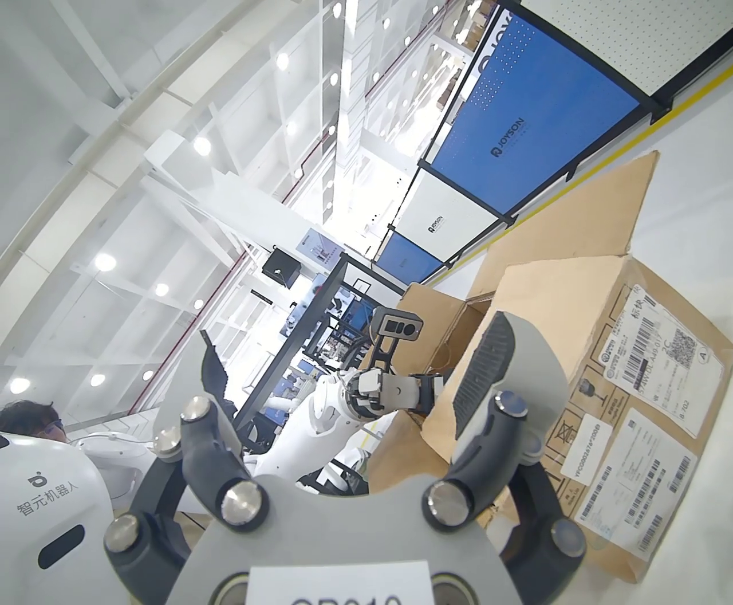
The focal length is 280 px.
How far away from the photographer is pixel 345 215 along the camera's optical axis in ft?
20.72

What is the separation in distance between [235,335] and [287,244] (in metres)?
2.81

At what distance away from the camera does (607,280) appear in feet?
0.72

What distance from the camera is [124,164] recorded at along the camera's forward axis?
3.02 meters

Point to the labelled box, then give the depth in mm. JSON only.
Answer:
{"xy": [601, 355], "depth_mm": 212}

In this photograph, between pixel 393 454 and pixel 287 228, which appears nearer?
pixel 393 454

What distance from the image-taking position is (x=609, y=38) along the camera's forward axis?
1266 mm

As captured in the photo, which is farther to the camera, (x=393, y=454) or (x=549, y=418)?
(x=393, y=454)

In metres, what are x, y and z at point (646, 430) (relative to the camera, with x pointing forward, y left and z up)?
(0.210, -0.238, -0.100)

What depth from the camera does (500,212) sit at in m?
2.80

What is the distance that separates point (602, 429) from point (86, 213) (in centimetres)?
435.0

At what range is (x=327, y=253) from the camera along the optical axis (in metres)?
3.78

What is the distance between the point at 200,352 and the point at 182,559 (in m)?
0.06

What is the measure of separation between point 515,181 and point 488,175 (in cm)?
24.3

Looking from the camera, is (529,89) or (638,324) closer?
(638,324)

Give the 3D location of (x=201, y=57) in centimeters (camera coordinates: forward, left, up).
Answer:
(319.1, 193.2, 314.3)

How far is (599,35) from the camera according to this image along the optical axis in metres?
1.28

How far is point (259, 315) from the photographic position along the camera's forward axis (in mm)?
5732
